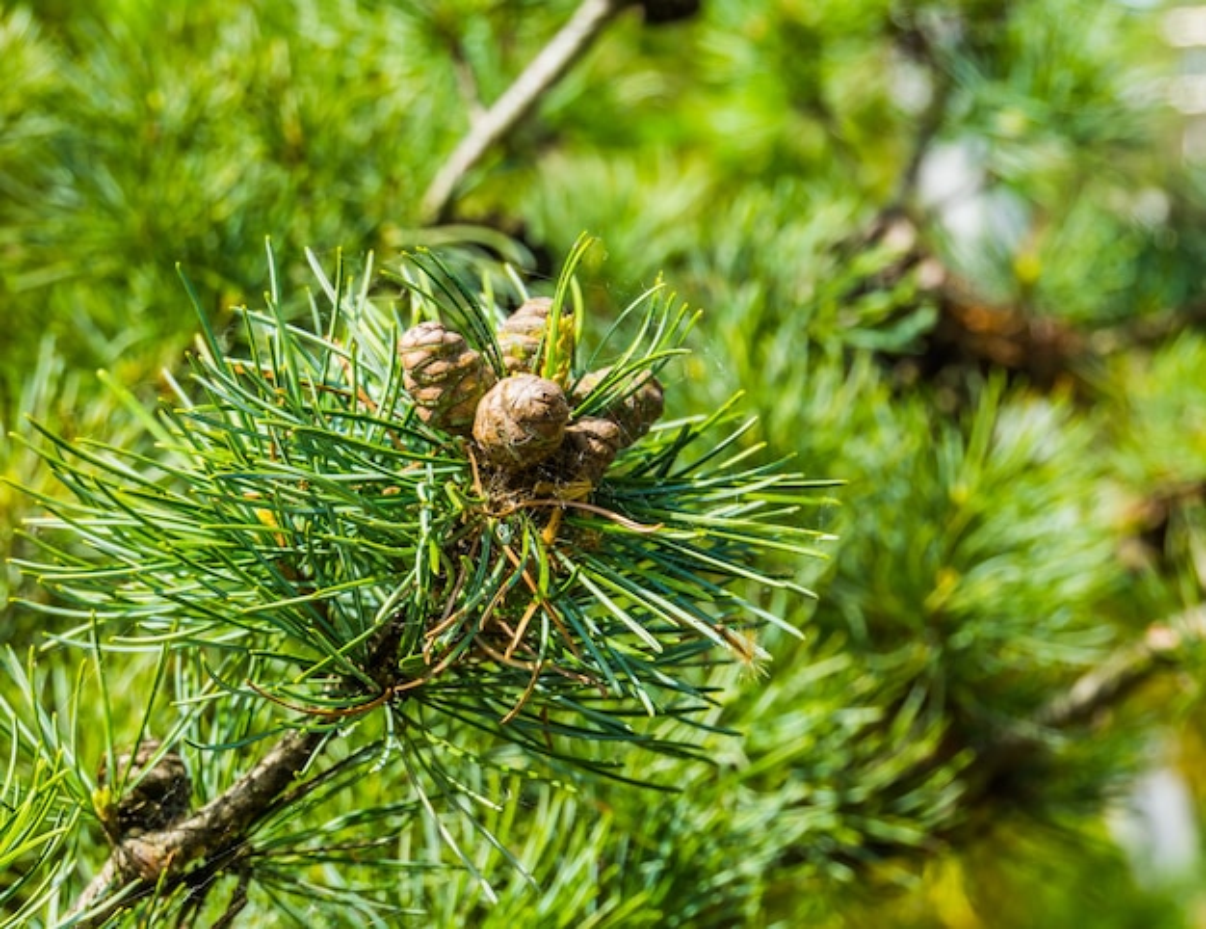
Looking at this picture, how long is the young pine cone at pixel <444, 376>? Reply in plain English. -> 0.9 inches end to end.
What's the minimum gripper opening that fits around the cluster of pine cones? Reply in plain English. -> I'd put it at 1.9 inches.
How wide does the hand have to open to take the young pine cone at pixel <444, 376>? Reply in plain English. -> Close to 0.6 inches.
